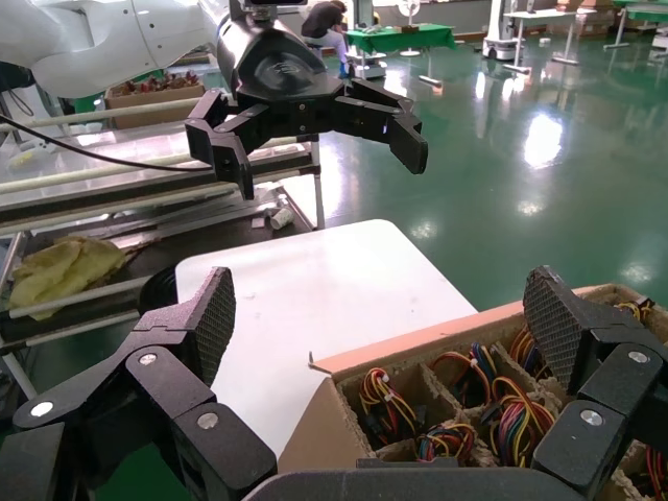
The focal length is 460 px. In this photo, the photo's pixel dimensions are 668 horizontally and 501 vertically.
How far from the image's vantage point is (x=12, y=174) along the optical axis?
4.282 feet

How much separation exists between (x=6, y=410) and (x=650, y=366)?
2.053 meters

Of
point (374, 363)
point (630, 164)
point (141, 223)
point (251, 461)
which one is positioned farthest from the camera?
point (630, 164)

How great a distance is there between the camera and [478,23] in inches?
228.79

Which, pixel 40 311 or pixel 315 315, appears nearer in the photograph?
pixel 315 315

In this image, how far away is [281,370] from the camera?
0.808 meters

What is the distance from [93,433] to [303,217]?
1654 millimetres

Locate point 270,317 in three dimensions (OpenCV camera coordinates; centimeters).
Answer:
(-12.7, 13.7, 93.1)

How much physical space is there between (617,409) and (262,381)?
2.487ft

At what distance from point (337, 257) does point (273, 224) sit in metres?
0.705

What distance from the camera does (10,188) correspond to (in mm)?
1171

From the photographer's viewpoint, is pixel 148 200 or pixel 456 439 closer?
pixel 456 439

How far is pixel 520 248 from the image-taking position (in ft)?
7.899

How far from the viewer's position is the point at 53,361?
1.882 m

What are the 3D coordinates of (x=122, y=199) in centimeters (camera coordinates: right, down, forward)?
(-58.2, -14.0, 127.3)

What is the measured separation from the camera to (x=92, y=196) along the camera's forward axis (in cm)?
124.3

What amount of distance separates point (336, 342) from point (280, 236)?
0.895 meters

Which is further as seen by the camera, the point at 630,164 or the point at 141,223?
the point at 630,164

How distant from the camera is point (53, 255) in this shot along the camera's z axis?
1501 millimetres

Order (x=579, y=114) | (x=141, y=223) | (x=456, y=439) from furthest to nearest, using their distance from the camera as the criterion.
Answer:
(x=579, y=114), (x=141, y=223), (x=456, y=439)

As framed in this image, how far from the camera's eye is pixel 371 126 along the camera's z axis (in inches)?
12.37

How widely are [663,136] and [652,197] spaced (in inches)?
44.46

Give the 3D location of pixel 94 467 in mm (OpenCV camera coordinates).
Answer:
(-48, 44, 92)
